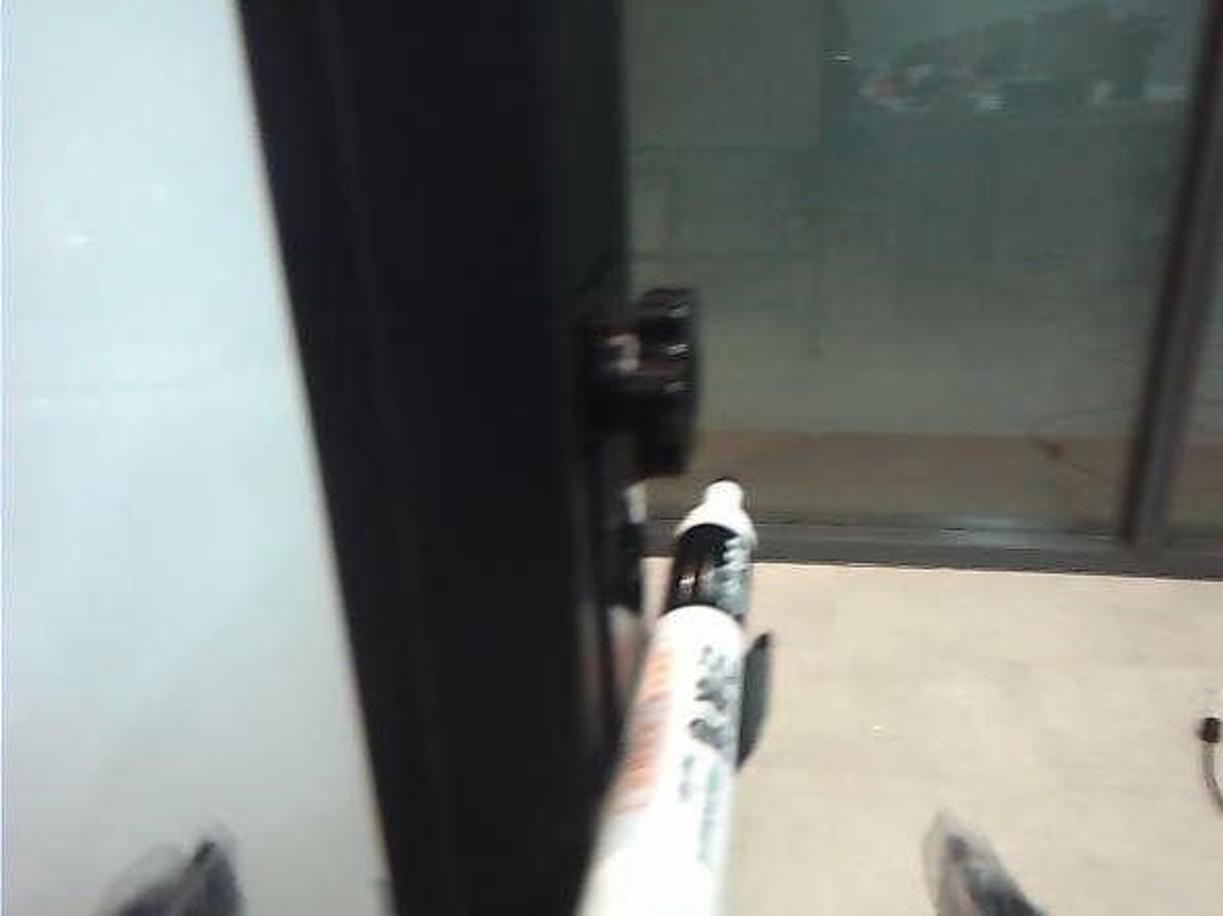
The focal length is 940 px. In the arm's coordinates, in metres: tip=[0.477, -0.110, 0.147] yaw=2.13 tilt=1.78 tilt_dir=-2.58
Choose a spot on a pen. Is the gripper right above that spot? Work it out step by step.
Pen: pixel (681, 764)
Going straight down, the gripper lands at: (586, 906)
Gap right in the picture ≈ 0.009 m
Gap up in the picture ≈ 0.019 m
Picture right, in the arm's axes = (cos(yaw), sin(yaw)) = (cos(2.13), sin(2.13)) = (-0.531, 0.848)
Picture up, in the arm's axes = (-sin(yaw), cos(yaw)) = (-0.848, -0.531)
Move = gap right * picture right + gap up * picture up = 0.009 * (-0.531, 0.848) + 0.019 * (-0.848, -0.531) = (-0.021, -0.002) m
Goal = tip + move = (0.477, -0.110) + (-0.021, -0.002) = (0.456, -0.112) m
Distance to move = sqrt((-0.021)^2 + (-0.002)^2) = 0.021 m
Lined up (within 0.02 m)? 0.021 >= 0.02, so no
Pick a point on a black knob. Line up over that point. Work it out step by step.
Black knob: pixel (650, 378)
Going straight down, the gripper lands at: (586, 906)
Gap right in the picture ≈ 0.006 m
Gap up in the picture ≈ 0.021 m
Picture right, in the arm's axes = (cos(yaw), sin(yaw)) = (cos(2.13), sin(2.13)) = (-0.531, 0.848)
Picture up, in the arm's axes = (-sin(yaw), cos(yaw)) = (-0.848, -0.531)
Move = gap right * picture right + gap up * picture up = 0.006 * (-0.531, 0.848) + 0.021 * (-0.848, -0.531) = (-0.021, -0.006) m
Goal = tip + move = (0.477, -0.110) + (-0.021, -0.006) = (0.456, -0.116) m
Distance to move = sqrt((-0.021)^2 + (-0.006)^2) = 0.022 m
Lined up before the move (within 0.02 m)? 0.022 >= 0.02, so no
